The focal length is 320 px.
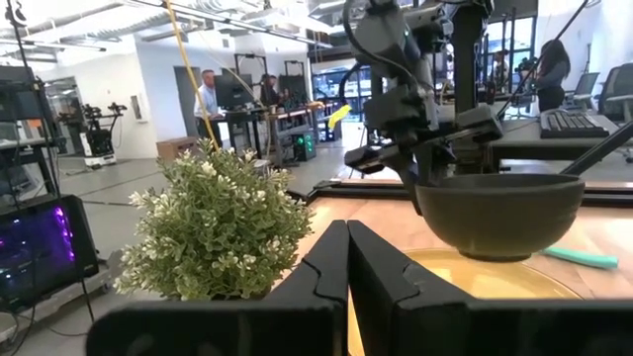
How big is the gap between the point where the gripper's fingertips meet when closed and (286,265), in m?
0.19

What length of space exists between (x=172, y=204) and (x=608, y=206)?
0.74 m

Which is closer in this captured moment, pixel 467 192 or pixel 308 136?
pixel 467 192

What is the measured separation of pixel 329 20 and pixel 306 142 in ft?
6.99

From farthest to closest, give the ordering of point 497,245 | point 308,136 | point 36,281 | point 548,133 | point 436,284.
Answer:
point 308,136 → point 36,281 → point 548,133 → point 497,245 → point 436,284

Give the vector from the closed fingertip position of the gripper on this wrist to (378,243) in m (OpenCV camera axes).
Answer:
(0.006, -0.002, -0.025)

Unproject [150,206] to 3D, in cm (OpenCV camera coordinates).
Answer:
(-14.1, 2.1, 26.7)

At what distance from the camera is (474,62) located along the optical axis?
598 mm

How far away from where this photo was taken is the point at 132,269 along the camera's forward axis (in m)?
0.27

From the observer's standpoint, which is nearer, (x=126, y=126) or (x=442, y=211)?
(x=442, y=211)

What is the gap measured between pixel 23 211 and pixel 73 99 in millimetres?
4323

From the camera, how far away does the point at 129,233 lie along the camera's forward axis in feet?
9.21

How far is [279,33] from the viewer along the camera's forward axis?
5.14 meters

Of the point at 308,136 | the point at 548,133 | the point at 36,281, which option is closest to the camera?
the point at 548,133

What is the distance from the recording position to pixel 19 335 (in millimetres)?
1610

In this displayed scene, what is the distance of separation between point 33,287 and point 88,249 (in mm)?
334

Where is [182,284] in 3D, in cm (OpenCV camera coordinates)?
(-10.7, 8.1, 24.9)

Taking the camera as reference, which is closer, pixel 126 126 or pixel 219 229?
pixel 219 229

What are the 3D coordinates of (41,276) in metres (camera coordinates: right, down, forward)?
(-1.596, 0.547, 1.820)

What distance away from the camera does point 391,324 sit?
0.06 m

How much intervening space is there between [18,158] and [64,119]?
3562 millimetres

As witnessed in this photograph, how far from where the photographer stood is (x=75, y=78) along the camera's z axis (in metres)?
5.14

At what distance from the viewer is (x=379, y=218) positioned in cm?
65.5

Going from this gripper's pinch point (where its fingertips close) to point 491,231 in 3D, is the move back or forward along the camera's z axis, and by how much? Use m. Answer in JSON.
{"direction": "forward", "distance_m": 0.141}

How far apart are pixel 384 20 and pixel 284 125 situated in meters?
4.78

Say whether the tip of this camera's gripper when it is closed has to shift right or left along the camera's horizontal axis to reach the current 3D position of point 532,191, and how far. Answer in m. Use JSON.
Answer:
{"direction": "right", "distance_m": 0.151}

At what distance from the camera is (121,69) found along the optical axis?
5.27m
